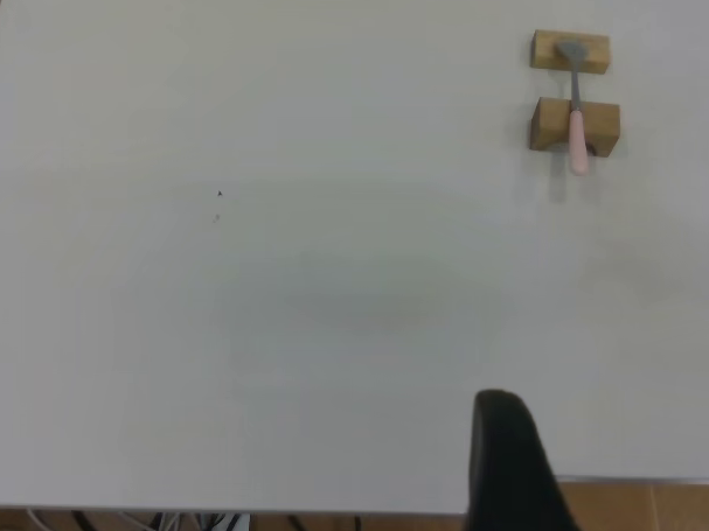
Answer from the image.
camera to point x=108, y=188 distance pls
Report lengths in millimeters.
558mm.

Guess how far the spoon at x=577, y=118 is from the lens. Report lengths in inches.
21in.

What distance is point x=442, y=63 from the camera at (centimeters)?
61cm.

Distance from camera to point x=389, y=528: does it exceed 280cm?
No.

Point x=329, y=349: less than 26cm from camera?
No.

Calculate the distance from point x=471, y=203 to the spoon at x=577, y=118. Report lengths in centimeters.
10cm.

